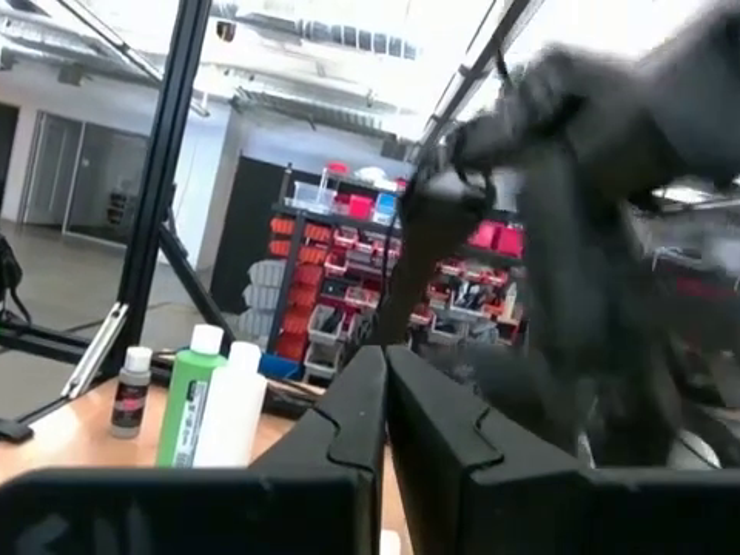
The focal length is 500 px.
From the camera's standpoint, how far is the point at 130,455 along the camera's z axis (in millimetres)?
511

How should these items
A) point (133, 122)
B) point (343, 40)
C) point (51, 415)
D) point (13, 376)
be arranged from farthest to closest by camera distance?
point (133, 122), point (343, 40), point (13, 376), point (51, 415)

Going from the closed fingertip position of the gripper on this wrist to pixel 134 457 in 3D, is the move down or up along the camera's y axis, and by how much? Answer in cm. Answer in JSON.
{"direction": "down", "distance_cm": 17.1}

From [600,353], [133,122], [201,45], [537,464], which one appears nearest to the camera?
[537,464]

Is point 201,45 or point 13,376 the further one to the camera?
point 13,376

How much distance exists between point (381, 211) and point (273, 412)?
1.785 metres

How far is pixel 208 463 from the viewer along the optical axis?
424 mm

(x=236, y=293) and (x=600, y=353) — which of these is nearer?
(x=600, y=353)

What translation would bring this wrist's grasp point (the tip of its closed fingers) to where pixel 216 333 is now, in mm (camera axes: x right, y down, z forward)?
(-153, 36, 370)

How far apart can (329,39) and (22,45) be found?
9.188ft

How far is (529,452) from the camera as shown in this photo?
0.206ft

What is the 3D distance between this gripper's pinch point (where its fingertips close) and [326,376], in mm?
2190

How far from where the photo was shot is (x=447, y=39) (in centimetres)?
351.3

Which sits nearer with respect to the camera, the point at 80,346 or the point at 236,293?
the point at 80,346

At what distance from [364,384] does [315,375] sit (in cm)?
224.5

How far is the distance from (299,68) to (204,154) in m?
1.154

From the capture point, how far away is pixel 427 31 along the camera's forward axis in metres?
3.501

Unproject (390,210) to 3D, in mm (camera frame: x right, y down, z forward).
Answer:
(94, -317, 2388)

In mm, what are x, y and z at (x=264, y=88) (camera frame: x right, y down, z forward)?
(-959, -1709, 4472)

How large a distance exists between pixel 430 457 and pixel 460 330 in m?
2.268

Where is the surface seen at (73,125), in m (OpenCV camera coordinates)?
(-2.646, -1.356, 4.262)

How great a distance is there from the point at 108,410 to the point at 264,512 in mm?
662

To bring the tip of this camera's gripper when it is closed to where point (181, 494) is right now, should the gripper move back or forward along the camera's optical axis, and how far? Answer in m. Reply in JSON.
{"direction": "back", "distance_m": 0.076}

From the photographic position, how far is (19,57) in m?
4.173

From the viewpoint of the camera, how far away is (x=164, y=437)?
1.550 feet

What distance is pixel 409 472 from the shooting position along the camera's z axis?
0.085m

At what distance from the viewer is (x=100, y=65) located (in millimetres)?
4269
